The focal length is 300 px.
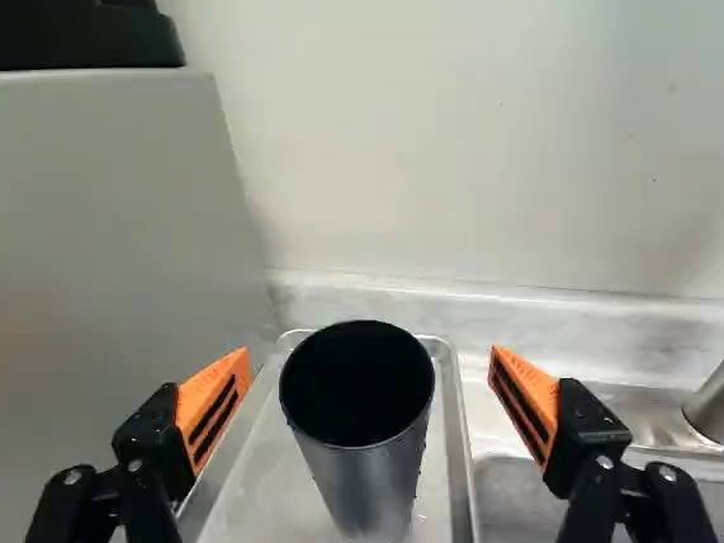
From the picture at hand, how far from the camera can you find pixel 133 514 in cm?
8.6

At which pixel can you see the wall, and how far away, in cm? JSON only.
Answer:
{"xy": [458, 133], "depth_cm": 30.3}

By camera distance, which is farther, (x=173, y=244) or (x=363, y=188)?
(x=363, y=188)

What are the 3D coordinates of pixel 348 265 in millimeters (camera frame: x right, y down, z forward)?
(-19, -7, 405)

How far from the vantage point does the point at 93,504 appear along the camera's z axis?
0.317 feet

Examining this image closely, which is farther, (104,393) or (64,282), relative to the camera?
(104,393)

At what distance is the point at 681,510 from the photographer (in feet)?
0.268

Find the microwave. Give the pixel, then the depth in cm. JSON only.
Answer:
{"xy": [90, 297], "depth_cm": 17.1}

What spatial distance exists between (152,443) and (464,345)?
0.357 m

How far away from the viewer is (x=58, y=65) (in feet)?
0.526

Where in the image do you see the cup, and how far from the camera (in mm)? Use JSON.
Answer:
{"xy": [363, 475], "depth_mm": 150}

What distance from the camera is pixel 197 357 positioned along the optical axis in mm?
255

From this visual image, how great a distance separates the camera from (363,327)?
8.03 inches

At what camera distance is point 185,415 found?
0.113m

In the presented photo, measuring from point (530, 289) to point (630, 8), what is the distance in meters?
0.262

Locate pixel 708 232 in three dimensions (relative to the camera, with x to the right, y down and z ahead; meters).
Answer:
(0.351, -0.039, 0.295)

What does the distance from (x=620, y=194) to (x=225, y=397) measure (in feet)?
1.252

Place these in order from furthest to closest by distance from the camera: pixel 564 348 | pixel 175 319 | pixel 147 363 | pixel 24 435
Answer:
pixel 564 348
pixel 175 319
pixel 147 363
pixel 24 435

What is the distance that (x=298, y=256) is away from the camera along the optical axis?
16.33 inches

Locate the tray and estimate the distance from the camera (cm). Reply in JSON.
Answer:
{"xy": [246, 536], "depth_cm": 23.8}

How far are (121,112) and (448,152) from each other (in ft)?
0.872
